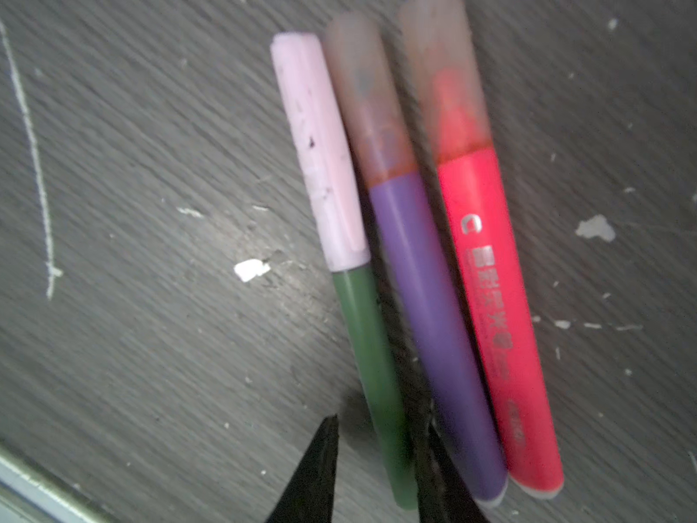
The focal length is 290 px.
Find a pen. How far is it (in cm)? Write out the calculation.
Pixel: (362, 80)
Endpoints: (392, 267), (442, 252)
Apparent size = sqrt((442 - 392)^2 + (267 - 252)^2) = 52 px
Physical size: about 1.4 cm
Depth = focal length * physical size / apparent size = 290 * 1.4 / 52 = 7.8 cm
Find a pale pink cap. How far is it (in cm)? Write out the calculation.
Pixel: (310, 104)
Endpoints: (298, 156), (346, 143)
Apparent size = sqrt((346 - 298)^2 + (156 - 143)^2) = 50 px
Physical size: about 1.3 cm
Depth = focal length * physical size / apparent size = 290 * 1.3 / 50 = 7.5 cm
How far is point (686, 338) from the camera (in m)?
0.090
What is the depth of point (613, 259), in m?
0.087
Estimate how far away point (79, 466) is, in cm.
11.5
